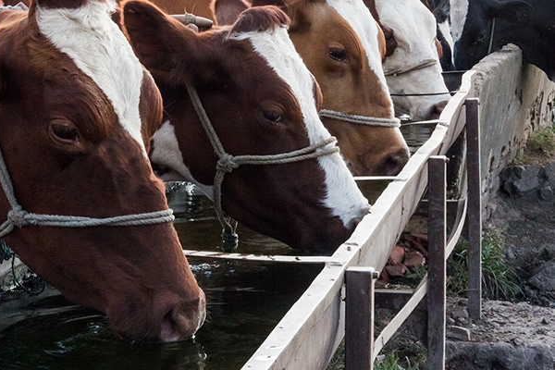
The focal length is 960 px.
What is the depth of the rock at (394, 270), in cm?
574.2
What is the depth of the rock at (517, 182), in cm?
822.7
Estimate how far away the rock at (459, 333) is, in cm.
512.1
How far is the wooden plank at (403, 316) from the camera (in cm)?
364.3
